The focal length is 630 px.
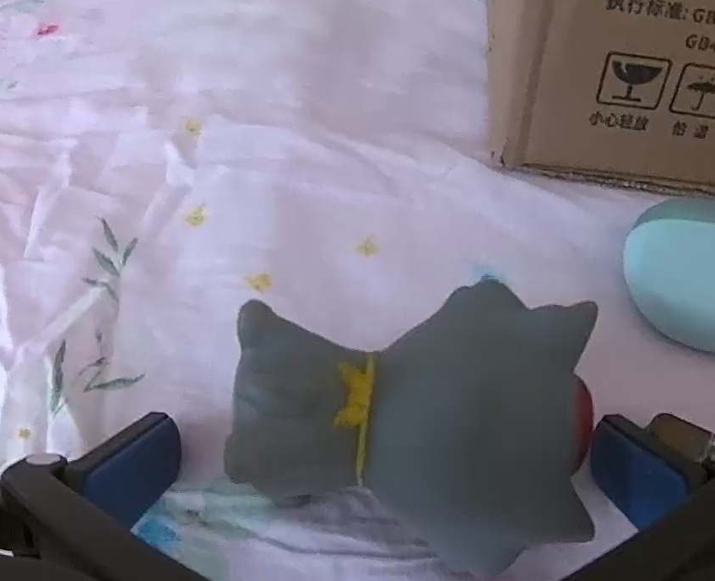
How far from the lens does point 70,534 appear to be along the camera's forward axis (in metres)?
0.072

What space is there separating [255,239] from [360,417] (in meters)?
0.080

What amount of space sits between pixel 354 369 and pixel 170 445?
48 millimetres

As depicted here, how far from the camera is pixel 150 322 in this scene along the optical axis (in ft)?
0.555

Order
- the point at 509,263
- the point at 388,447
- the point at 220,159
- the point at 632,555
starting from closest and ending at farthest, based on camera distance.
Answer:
the point at 632,555 < the point at 388,447 < the point at 509,263 < the point at 220,159

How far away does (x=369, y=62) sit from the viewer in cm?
23.6

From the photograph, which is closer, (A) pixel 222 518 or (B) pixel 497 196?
(A) pixel 222 518

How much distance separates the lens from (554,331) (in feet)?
0.400

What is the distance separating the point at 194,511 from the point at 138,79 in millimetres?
175

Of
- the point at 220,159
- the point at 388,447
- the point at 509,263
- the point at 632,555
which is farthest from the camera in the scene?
the point at 220,159

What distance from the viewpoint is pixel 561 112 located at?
176mm

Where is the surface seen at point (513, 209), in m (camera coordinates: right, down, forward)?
(0.049, -0.025, 0.191)

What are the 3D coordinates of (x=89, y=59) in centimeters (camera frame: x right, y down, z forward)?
(-12.0, -10.1, 24.8)

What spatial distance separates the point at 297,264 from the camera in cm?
18.0

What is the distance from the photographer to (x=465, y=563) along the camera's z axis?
0.396 ft

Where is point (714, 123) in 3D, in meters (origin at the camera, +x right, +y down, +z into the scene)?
(0.111, -0.052, 0.169)

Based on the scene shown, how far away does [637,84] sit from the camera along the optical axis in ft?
0.535

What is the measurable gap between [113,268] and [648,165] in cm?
17.3

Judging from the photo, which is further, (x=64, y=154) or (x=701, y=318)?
(x=64, y=154)

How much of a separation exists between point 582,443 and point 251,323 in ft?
0.243

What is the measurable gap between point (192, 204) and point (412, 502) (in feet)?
0.387

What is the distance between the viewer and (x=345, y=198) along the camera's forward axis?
0.194m

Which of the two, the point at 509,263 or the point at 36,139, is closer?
the point at 509,263
